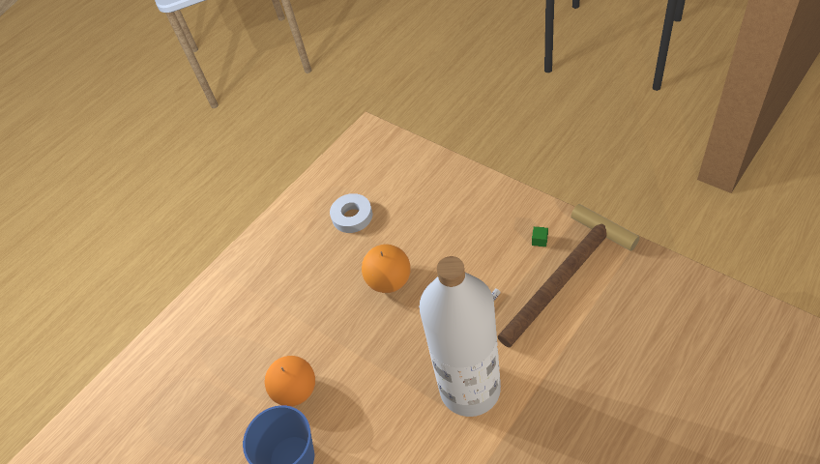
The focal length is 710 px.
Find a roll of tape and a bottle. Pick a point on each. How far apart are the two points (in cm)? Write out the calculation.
Roll of tape: pixel (354, 220), depth ≈ 120.8 cm
Bottle: pixel (461, 338), depth ≈ 81.2 cm
Gap across the image ≈ 20.9 cm
Depth gap = 120.8 - 81.2 = 39.6 cm
Distance = √(gap across the image² + depth gap²) = √(20.9² + 39.6²) = 44.8 cm
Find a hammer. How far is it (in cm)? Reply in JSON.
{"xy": [568, 268], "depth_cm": 108.8}
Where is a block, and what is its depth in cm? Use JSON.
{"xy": [540, 236], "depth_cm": 113.2}
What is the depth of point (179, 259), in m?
2.276
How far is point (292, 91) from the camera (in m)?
2.690
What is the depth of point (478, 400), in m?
0.955
